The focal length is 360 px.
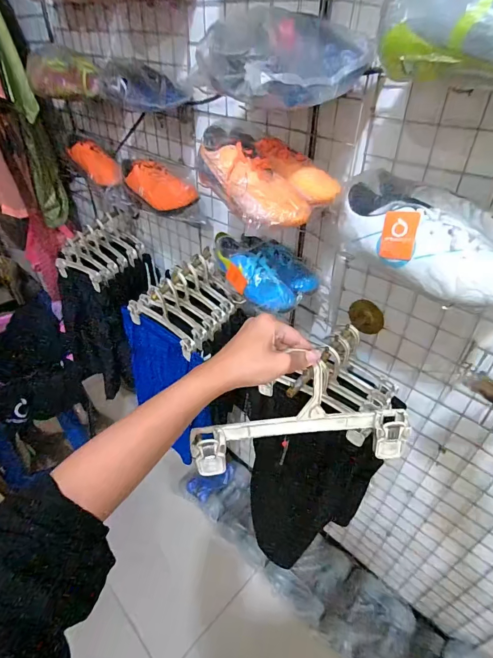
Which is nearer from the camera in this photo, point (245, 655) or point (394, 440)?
point (394, 440)

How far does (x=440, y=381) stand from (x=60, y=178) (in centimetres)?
140.3

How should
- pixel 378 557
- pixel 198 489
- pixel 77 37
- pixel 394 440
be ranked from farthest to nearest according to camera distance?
pixel 198 489 > pixel 378 557 > pixel 77 37 > pixel 394 440

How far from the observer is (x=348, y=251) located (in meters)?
0.49

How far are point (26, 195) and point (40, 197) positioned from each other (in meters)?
0.06

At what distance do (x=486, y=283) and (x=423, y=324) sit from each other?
282 mm

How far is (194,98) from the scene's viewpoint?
755 millimetres

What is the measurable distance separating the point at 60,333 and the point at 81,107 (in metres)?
0.72

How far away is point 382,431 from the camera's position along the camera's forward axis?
40.1 centimetres

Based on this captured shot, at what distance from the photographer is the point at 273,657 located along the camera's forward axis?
3.528ft

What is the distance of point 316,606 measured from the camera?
1.10 meters

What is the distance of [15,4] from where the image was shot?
1.11 m

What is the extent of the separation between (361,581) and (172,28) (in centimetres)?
158.4

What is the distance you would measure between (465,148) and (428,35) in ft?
0.69

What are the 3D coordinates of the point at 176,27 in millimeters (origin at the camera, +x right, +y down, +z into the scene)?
(-145, -619, 731)

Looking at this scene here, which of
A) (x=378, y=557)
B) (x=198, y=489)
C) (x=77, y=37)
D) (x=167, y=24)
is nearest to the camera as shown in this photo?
(x=167, y=24)

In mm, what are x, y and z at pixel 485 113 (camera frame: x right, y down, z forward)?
(302, -272, 449)

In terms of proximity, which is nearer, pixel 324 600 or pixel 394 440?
pixel 394 440

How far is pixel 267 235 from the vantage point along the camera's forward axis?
0.77 m

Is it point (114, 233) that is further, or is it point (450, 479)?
point (114, 233)

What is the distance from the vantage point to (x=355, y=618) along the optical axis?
1082 mm

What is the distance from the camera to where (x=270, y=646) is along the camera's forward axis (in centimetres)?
109.0

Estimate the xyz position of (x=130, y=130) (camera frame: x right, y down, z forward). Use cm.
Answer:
(-32.0, -54.7, 98.1)
